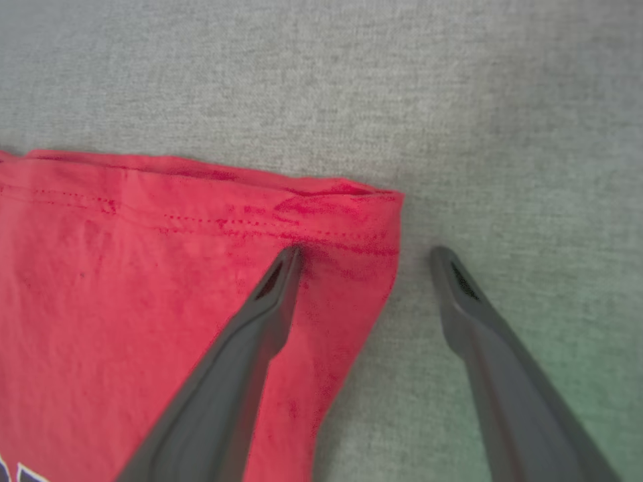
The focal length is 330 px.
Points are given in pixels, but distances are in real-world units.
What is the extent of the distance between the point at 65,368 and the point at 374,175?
0.163m

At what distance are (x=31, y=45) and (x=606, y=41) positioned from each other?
24.1cm

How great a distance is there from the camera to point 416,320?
10.0cm

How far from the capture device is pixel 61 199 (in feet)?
0.505

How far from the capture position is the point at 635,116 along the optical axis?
0.076 metres

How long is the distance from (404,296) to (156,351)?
0.102 m

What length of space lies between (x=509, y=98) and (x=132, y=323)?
159 mm

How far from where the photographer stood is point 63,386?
0.159m

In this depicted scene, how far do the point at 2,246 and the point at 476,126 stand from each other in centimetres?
21.6

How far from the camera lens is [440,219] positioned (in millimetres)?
96

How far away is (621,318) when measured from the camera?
79mm

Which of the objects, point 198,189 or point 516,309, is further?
point 198,189

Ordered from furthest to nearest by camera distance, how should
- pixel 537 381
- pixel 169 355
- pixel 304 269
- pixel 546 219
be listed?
pixel 169 355, pixel 304 269, pixel 546 219, pixel 537 381

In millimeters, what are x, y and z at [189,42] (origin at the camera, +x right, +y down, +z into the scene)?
(-50, -77, 130)

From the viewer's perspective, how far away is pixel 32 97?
16.5 centimetres

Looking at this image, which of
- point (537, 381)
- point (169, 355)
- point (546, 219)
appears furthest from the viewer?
point (169, 355)

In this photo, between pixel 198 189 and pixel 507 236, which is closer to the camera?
pixel 507 236

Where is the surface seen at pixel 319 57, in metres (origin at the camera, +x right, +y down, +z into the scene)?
(-0.001, -0.062, 0.110)

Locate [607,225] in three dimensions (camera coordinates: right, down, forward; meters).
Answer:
(0.078, -0.004, 0.080)

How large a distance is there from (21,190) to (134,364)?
0.099 metres

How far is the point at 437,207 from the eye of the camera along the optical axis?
9.6 cm

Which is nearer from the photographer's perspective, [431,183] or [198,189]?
[431,183]

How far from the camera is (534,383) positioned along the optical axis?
0.058 meters
